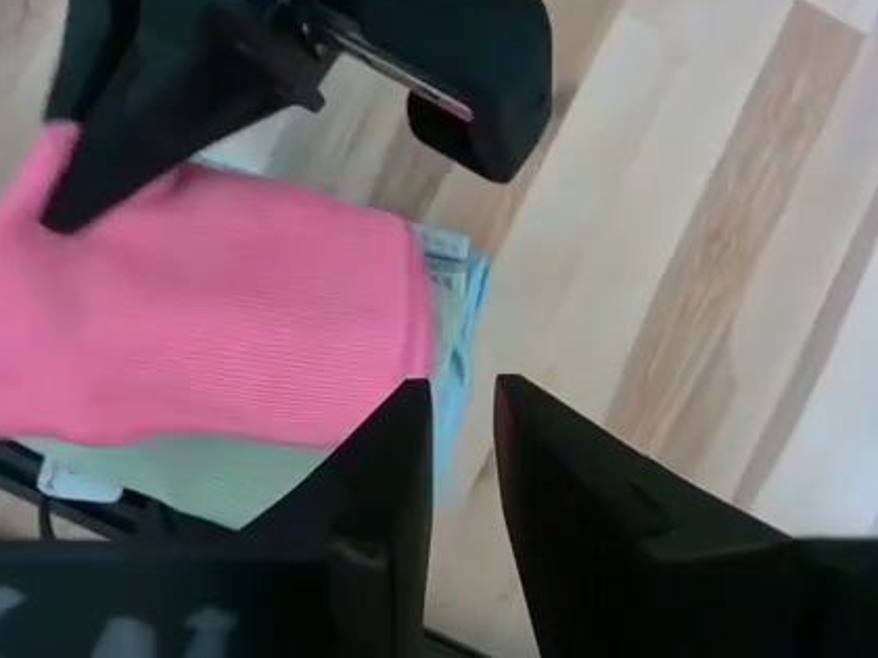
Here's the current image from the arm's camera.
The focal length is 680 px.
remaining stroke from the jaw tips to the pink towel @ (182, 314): 7.9 centimetres
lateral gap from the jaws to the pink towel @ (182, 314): left by 7.0 centimetres
